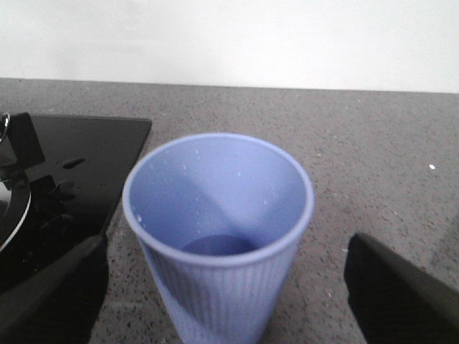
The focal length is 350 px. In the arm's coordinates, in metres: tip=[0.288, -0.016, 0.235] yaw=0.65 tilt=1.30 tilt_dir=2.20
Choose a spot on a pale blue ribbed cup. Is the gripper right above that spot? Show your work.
Pale blue ribbed cup: at (219, 237)
Going straight down, the gripper lands: below the picture
Offset right in the picture ~ -0.005 m
Offset up in the picture ~ 0.074 m
Picture right, in the arm's axes = (cos(yaw), sin(yaw)) = (cos(0.65), sin(0.65)) = (0.796, 0.605)
Picture up, in the arm's axes = (-sin(yaw), cos(yaw)) = (-0.605, 0.796)
Move = offset right * picture right + offset up * picture up = -0.005 * (0.796, 0.605) + 0.074 * (-0.605, 0.796) = (-0.049, 0.056) m
Target = tip + move = (0.288, -0.016) + (-0.049, 0.056) = (0.239, 0.040) m
Distance to move = sqrt((-0.049)**2 + 0.056**2) = 0.074 m
Lined up (within 0.02 m)? 0.074 >= 0.02, so no
